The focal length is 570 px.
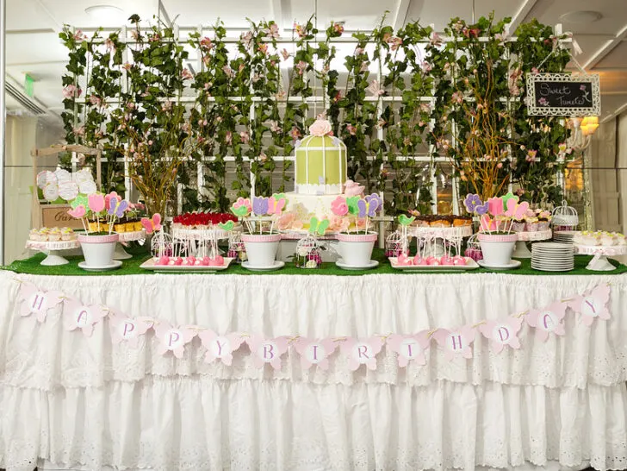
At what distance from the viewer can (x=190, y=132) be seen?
3789mm

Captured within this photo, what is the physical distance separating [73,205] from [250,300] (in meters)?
0.96

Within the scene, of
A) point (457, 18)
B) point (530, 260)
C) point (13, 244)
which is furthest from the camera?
point (13, 244)

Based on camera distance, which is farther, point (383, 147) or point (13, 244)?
point (13, 244)

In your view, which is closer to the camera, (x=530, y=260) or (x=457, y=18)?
(x=530, y=260)

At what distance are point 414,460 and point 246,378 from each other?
2.71 ft

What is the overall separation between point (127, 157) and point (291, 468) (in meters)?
2.31

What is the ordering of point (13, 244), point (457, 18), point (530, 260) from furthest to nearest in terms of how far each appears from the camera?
point (13, 244) → point (457, 18) → point (530, 260)

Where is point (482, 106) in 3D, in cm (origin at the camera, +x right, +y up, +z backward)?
(109, 83, -365)

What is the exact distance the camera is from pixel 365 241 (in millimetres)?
2666

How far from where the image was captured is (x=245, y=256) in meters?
2.92

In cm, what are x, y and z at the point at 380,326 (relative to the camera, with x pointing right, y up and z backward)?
(30, -40, -252)

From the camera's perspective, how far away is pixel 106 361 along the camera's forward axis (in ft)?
8.36

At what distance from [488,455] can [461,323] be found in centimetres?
60

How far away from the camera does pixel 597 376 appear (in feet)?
8.24

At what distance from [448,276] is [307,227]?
76 centimetres

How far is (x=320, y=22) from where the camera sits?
17.5 ft

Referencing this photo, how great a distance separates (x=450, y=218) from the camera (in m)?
2.95

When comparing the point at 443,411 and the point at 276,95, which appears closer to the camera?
the point at 443,411

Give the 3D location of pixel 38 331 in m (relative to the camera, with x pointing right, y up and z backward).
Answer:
(-1.23, -0.43, -2.55)

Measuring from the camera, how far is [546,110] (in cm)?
353

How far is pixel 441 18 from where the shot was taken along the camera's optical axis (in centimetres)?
521

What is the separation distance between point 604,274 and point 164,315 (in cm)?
199
